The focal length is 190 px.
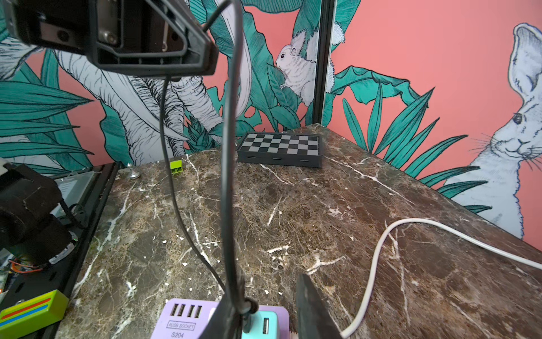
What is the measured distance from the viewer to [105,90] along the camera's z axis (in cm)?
49.6

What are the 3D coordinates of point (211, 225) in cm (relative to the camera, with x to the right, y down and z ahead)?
(-11.5, 9.5, 37.9)

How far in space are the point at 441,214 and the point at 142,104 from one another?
76.6 centimetres

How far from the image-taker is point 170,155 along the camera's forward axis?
64.3 cm

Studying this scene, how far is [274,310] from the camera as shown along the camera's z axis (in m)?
0.230

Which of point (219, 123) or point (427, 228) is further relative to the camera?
point (219, 123)

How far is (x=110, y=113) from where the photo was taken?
52.3cm

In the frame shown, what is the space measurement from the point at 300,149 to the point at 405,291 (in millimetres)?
355

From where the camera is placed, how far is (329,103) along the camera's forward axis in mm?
715

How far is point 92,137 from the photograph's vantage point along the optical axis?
53.4 cm

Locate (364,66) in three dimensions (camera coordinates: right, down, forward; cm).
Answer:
(28.0, -29.5, 55.5)

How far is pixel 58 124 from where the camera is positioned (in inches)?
19.39

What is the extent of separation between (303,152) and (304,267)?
11.39 inches

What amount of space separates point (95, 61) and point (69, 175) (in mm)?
612

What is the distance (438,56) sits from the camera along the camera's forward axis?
396mm

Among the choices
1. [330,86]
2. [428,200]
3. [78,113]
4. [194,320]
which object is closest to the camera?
[194,320]

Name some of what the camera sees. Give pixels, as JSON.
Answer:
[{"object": "black cable", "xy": [229, 146]}]

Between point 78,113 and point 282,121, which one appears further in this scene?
point 282,121
